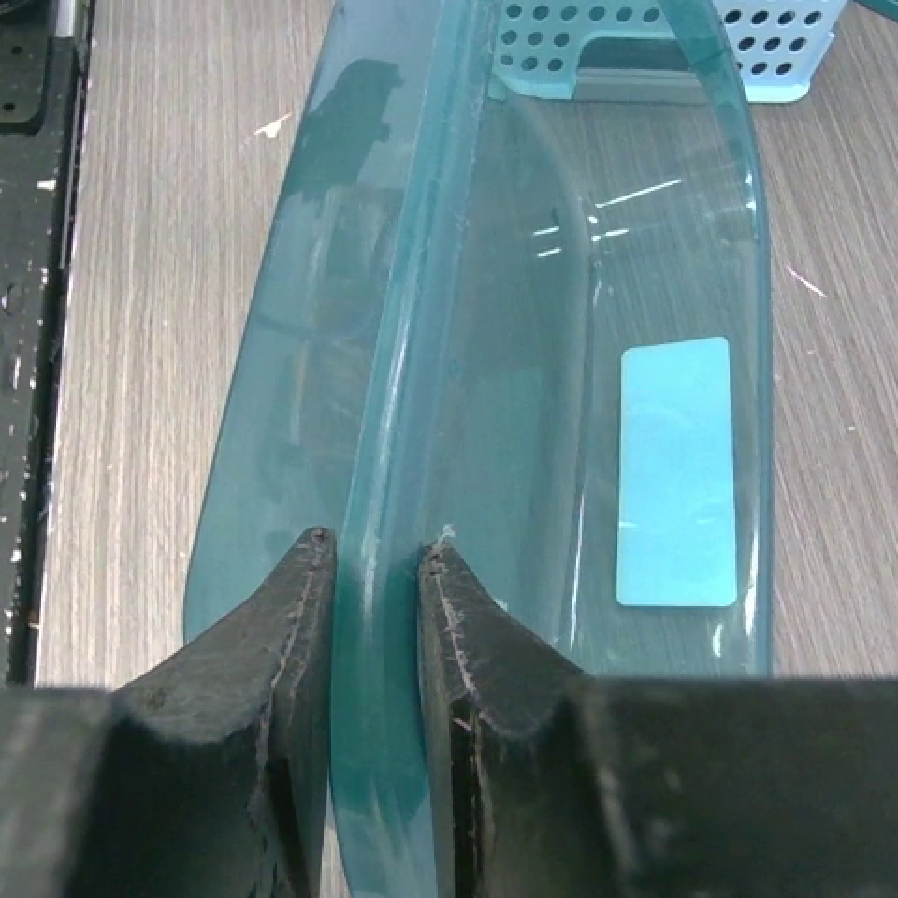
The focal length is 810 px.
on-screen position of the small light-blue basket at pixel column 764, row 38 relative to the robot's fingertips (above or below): above
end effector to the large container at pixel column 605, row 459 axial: 15.0 cm
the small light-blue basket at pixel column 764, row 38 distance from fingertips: 42.7 cm
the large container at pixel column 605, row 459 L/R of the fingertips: right
